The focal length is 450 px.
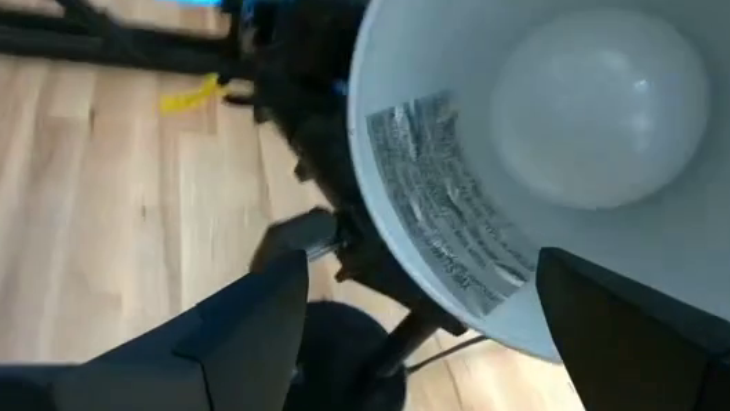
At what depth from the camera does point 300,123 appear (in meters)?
0.271

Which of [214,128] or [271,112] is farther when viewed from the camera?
[214,128]

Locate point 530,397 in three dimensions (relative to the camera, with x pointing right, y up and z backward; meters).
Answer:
(0.155, -0.180, -0.415)

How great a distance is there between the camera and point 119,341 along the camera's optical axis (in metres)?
0.341

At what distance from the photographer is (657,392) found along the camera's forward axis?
2.55 inches

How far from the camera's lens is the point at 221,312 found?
7.3 cm

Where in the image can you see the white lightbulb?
[602, 105]

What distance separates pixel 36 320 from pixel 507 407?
386 millimetres

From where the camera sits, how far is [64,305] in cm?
34.6

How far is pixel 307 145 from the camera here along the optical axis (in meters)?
0.268

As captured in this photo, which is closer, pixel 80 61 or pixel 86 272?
pixel 86 272

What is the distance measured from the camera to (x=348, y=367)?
374mm

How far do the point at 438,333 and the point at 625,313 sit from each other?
0.376 m

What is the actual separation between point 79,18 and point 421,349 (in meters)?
0.504

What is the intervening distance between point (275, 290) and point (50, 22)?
60.2 centimetres

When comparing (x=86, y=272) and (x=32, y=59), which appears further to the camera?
(x=32, y=59)

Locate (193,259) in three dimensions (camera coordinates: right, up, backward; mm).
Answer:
(-152, -48, -403)

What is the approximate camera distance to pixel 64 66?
0.506m
